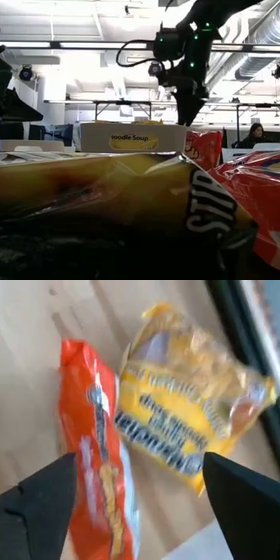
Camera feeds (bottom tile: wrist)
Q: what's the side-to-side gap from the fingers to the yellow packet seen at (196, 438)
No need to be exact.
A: 5 centimetres right
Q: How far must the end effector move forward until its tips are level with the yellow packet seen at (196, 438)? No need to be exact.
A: 9 centimetres
